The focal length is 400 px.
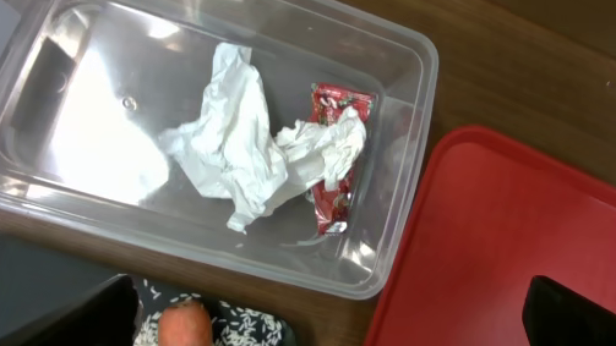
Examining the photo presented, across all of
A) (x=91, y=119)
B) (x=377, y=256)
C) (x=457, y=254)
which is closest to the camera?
(x=377, y=256)

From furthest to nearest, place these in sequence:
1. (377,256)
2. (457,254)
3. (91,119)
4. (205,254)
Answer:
(457,254) → (91,119) → (205,254) → (377,256)

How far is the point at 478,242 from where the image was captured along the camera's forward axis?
366mm

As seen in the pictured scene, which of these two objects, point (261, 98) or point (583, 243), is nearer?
point (261, 98)

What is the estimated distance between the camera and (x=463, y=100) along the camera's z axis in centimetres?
38.3

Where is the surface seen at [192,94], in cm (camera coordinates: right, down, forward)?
(-9.8, -6.8, 34.6)

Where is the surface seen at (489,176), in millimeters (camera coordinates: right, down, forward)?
(176, 4, 374)

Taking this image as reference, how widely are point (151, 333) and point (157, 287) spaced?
34mm

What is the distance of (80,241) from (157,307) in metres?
0.080

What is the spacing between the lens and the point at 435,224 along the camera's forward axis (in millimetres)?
362

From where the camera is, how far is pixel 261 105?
0.320m

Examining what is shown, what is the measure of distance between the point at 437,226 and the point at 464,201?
0.037 metres

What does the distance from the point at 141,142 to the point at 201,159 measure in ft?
0.184

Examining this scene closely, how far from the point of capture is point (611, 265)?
0.381 metres

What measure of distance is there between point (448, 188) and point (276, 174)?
0.172 meters

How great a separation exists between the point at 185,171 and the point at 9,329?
6.68 inches

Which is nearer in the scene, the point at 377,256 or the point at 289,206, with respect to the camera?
the point at 377,256

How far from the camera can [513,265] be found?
36.8cm

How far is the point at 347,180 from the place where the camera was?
13.21 inches

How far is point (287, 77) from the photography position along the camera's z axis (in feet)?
1.173

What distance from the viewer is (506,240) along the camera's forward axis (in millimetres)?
370

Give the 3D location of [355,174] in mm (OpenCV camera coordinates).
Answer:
(42, 1, 347)
